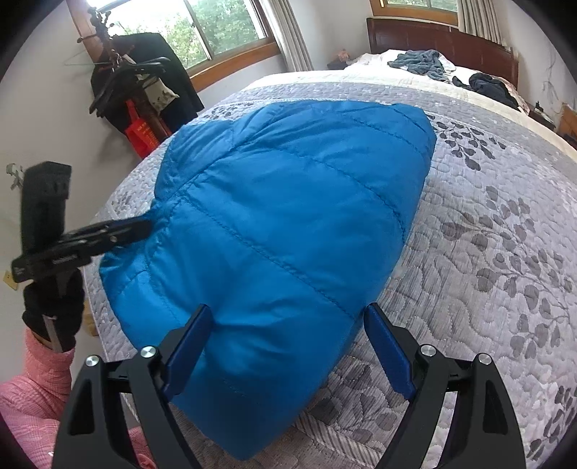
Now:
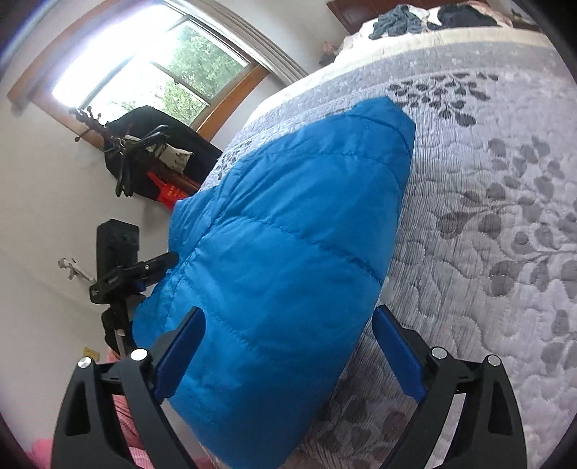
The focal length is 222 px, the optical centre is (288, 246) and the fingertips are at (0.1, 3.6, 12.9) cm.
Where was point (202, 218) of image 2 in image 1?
[216, 143]
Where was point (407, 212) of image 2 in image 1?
[418, 209]
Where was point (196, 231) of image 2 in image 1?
[207, 154]
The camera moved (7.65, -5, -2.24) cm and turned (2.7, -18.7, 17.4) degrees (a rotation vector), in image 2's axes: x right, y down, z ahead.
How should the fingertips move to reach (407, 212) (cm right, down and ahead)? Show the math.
In image 1: (418, 209)
Lens distortion: too large to triangulate
Depth by eye: about 18.7 cm
Right of the camera: about 11.2 cm
Down from the camera: about -3.2 cm
Offset = (right, down, depth) - fingertips = (11.2, -3.2, 18.7) - (0.1, 3.6, 12.9) = (11.1, -6.8, 5.8) cm
If I closed now, would that point be between the fingertips? no
